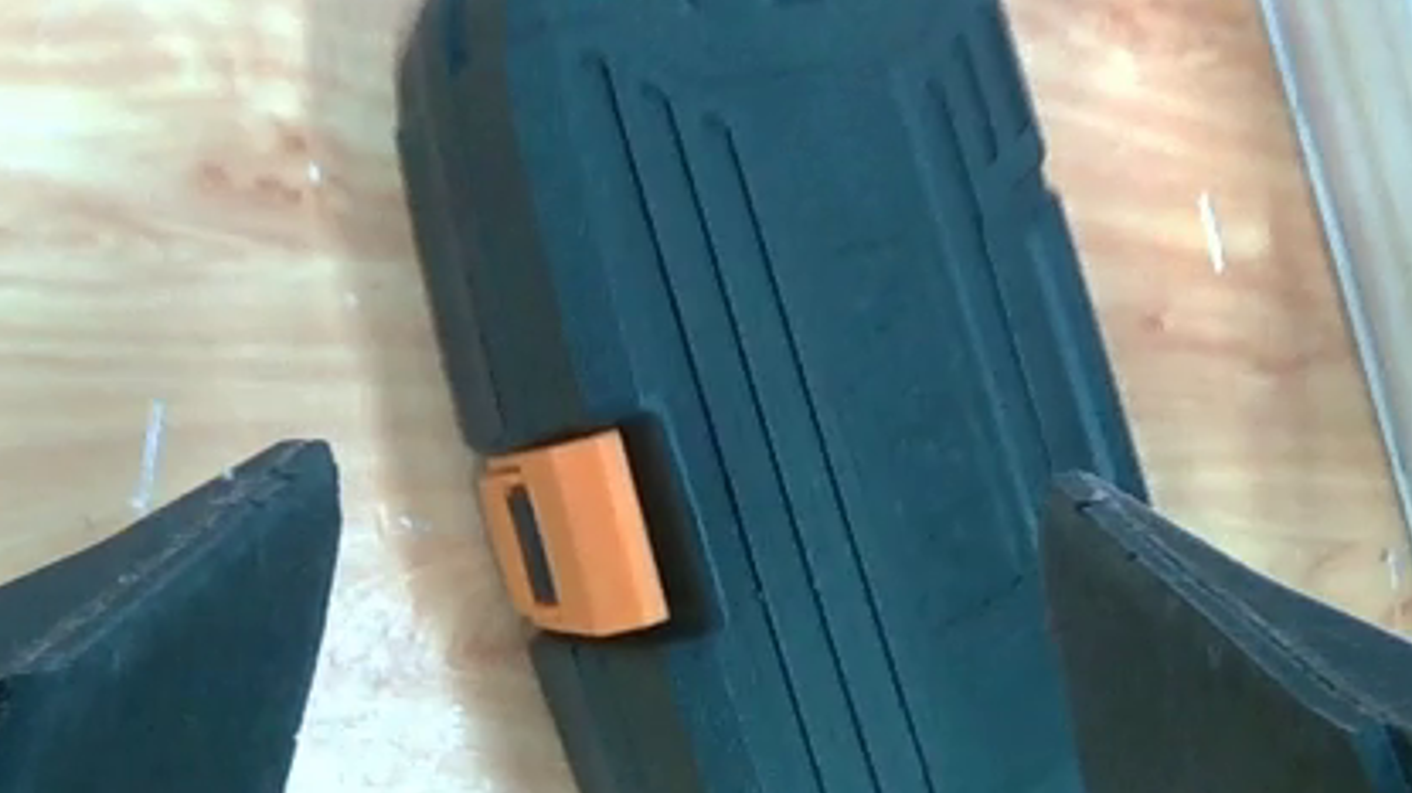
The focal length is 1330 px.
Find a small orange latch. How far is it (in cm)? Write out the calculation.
Pixel: (576, 539)
Endpoints: (545, 447), (596, 638)
Apparent size = √((596 - 545)² + (638 - 447)²) = 198 px
Actual size ≈ 3.7 cm
Distance = focal length × actual size / apparent size = 1330 × 3.7 / 198 = 24.9 cm
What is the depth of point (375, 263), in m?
0.289
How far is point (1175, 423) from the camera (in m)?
0.424
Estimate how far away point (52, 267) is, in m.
0.254
